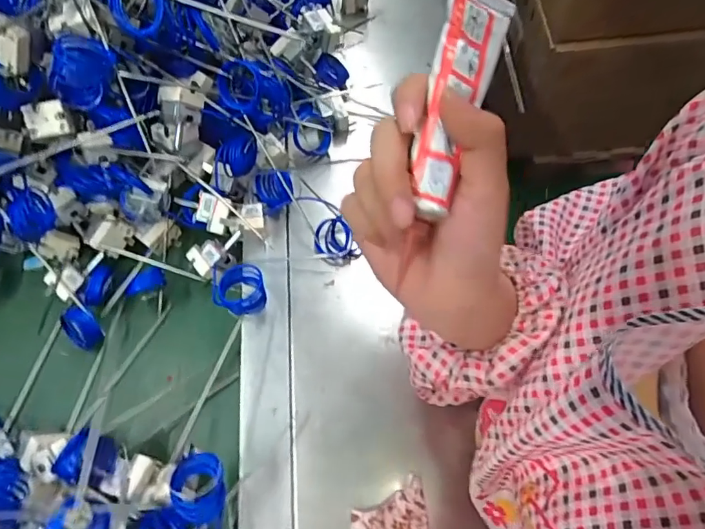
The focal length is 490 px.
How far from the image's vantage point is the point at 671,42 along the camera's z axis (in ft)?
3.05

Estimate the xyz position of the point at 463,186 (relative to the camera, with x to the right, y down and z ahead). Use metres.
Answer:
(0.052, -0.036, 0.224)

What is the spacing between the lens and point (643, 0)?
0.87 metres

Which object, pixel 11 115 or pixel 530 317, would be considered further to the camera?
pixel 11 115

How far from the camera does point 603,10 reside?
874 millimetres

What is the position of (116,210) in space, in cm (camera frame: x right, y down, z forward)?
(-24.6, -5.6, 51.8)

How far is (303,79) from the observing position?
55.3 centimetres

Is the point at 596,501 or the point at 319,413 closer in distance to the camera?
the point at 596,501

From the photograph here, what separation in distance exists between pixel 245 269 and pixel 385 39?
0.36 meters

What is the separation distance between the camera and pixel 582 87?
3.395 feet

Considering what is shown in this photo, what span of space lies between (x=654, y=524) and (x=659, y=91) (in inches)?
44.40

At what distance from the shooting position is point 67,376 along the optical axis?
533mm

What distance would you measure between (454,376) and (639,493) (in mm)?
118

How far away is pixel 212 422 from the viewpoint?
0.48 metres

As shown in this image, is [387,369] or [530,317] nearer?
[530,317]

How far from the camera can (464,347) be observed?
1.022ft

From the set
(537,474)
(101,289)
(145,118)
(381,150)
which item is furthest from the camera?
(101,289)

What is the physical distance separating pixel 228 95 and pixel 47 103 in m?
0.16

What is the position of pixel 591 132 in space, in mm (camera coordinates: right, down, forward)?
(583, -320, 1175)

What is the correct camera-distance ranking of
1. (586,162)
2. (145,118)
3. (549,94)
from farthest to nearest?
(586,162)
(549,94)
(145,118)

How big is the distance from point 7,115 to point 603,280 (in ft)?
1.68

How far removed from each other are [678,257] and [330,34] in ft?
1.43

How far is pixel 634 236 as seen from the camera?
0.798ft
